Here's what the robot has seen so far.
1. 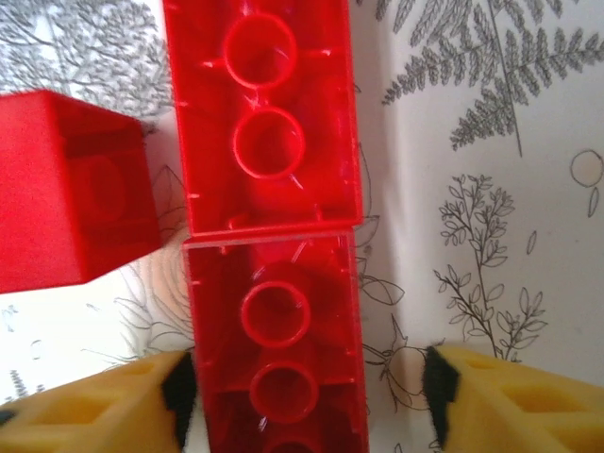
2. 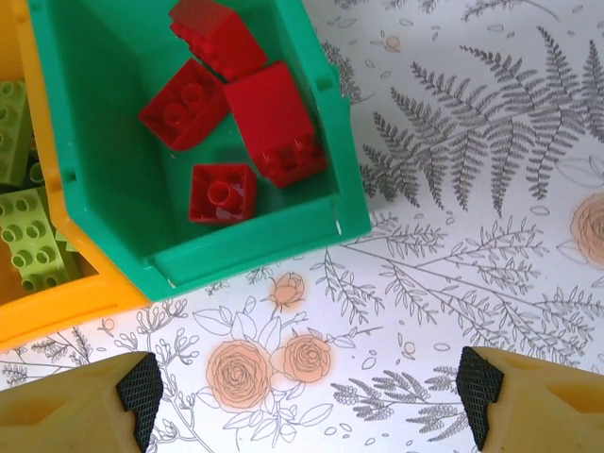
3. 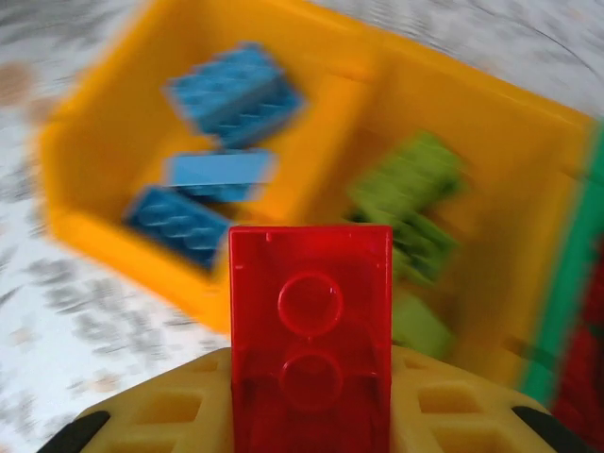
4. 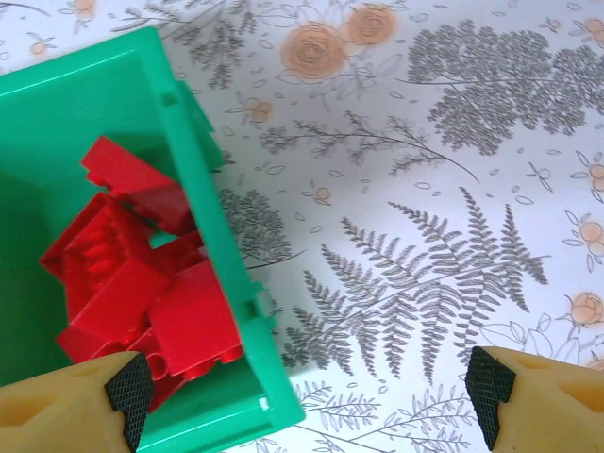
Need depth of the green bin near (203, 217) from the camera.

13.8 cm

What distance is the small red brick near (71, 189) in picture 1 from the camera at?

6.0 cm

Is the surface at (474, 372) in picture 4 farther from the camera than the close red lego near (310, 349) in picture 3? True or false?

true

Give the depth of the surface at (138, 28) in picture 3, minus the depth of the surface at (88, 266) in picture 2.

-3.3 cm

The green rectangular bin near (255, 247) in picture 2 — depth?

18.2 cm

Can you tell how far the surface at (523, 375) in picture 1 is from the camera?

7.3 cm

